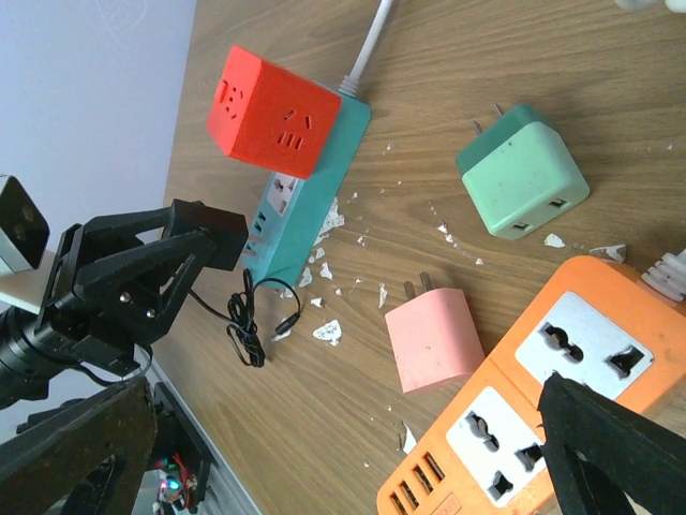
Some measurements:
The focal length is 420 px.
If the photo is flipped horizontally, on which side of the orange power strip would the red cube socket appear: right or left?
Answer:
Right.
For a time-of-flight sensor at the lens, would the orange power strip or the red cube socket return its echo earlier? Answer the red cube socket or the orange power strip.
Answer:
The orange power strip.
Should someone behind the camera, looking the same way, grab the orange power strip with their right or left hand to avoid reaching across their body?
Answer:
Right.
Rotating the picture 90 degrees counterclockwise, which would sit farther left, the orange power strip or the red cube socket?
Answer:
The red cube socket.
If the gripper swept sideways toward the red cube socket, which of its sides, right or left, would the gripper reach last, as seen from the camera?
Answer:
Left.
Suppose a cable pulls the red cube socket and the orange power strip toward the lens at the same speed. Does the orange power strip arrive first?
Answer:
Yes.
